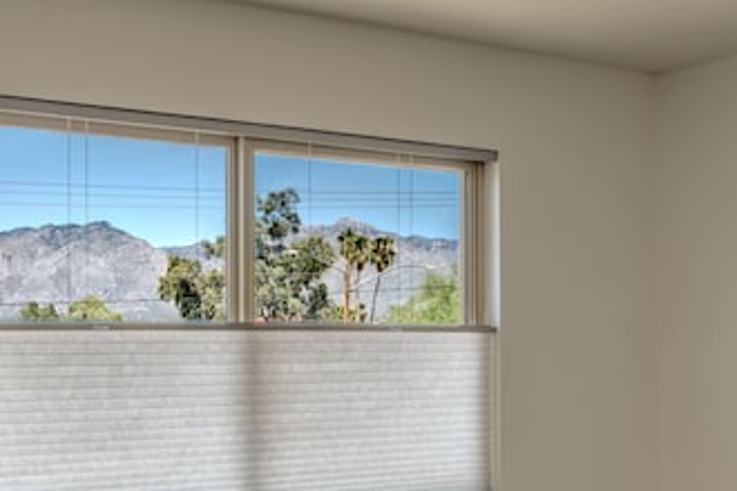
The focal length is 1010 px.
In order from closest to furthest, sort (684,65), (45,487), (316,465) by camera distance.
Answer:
(45,487), (316,465), (684,65)

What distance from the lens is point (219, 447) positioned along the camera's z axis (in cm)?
298

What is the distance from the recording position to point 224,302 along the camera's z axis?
10.1 feet

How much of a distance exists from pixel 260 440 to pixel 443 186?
3.73 feet

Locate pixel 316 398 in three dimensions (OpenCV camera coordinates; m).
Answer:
(-0.17, 0.49, 3.17)

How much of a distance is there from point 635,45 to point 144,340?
2017 millimetres

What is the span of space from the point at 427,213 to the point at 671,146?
3.61 ft

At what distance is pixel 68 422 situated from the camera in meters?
2.71

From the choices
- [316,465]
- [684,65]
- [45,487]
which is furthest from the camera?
[684,65]

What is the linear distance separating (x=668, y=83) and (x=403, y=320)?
4.86ft

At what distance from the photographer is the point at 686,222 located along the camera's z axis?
3.95 metres

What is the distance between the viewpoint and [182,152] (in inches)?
119

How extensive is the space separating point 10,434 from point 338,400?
41.5 inches

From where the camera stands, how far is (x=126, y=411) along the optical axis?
9.23 feet

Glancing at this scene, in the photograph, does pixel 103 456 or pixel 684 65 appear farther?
pixel 684 65

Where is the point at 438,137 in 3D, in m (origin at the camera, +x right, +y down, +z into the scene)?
(0.23, -0.36, 3.49)

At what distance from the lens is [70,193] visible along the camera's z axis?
2.82 meters

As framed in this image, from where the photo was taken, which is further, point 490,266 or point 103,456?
point 490,266

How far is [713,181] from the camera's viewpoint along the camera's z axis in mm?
3865

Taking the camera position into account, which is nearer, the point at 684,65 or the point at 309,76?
the point at 309,76

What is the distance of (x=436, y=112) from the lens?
138 inches

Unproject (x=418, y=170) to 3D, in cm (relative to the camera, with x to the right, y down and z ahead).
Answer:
(17, -25, 353)

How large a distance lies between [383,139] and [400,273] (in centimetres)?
46
